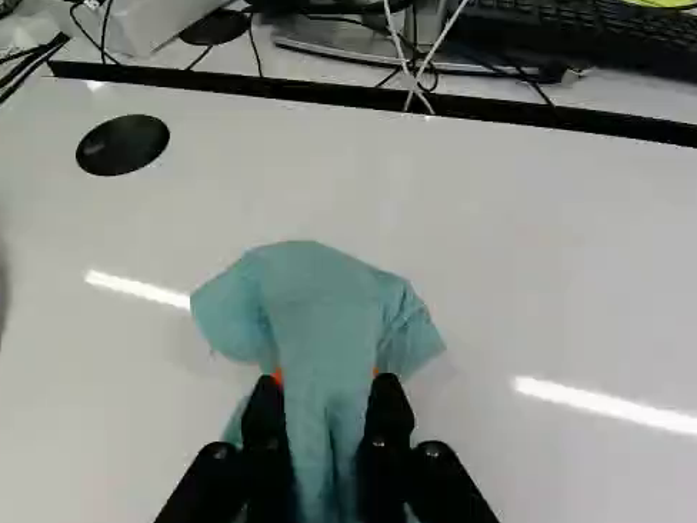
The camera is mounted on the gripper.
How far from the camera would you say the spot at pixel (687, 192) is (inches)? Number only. 11.5
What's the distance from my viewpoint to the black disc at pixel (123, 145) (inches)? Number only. 12.6
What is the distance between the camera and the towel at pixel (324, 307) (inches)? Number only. 6.0
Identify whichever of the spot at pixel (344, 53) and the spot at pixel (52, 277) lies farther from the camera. spot at pixel (344, 53)
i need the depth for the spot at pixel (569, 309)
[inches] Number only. 9.0
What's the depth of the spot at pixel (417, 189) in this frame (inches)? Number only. 11.5
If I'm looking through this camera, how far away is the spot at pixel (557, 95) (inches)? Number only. 14.1
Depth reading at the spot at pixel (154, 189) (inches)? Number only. 11.3
